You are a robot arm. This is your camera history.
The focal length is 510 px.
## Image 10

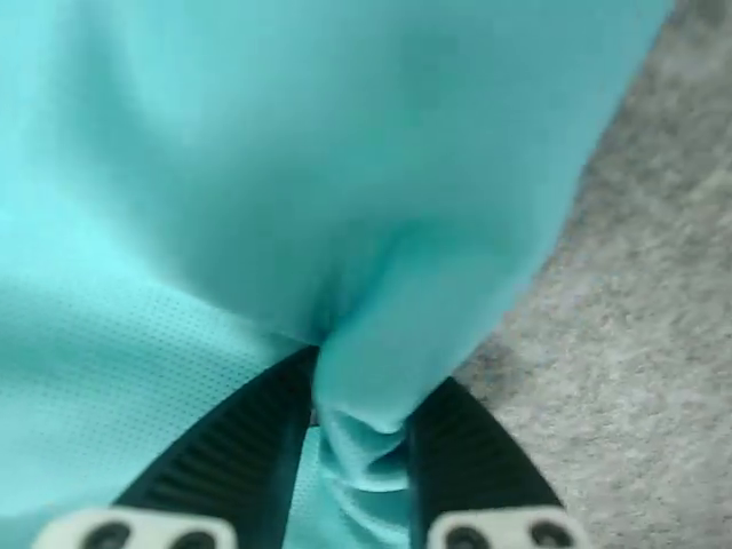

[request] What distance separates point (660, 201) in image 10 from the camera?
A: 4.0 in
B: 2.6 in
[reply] A: 4.0 in
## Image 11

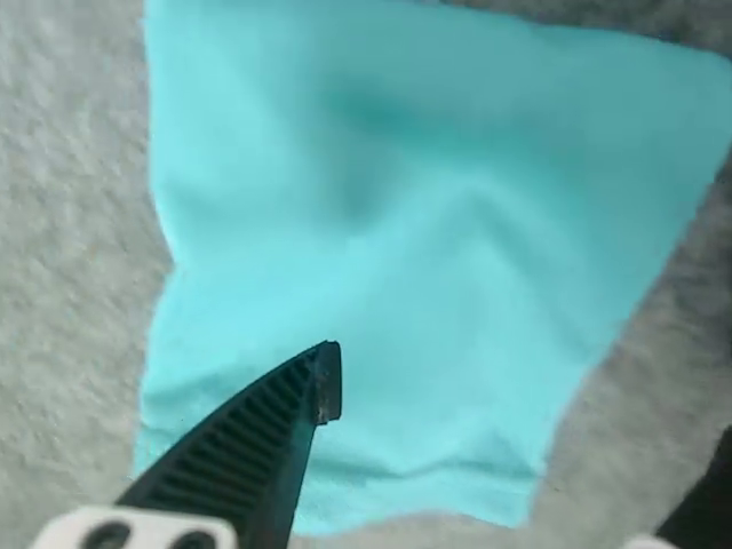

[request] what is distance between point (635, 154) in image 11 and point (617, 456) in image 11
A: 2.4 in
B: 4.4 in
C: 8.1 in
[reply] B: 4.4 in
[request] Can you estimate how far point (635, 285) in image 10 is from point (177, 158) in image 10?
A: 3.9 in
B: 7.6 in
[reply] A: 3.9 in
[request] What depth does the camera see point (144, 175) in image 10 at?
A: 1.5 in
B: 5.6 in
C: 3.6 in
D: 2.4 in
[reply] C: 3.6 in
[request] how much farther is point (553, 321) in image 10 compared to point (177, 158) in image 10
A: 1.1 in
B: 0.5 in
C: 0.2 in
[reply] A: 1.1 in
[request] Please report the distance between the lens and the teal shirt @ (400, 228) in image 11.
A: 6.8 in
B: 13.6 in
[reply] A: 6.8 in
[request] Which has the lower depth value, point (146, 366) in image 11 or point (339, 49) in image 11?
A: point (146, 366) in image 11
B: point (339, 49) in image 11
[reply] B: point (339, 49) in image 11
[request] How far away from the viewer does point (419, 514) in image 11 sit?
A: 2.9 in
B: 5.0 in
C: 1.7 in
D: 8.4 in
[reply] D: 8.4 in
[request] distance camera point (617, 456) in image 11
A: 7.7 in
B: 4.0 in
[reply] A: 7.7 in
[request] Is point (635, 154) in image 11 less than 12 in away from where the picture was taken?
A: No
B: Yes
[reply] B: Yes
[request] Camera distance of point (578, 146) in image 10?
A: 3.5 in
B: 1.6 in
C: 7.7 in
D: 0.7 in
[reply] A: 3.5 in
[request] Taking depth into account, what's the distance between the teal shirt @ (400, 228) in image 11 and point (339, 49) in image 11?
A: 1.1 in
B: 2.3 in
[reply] B: 2.3 in
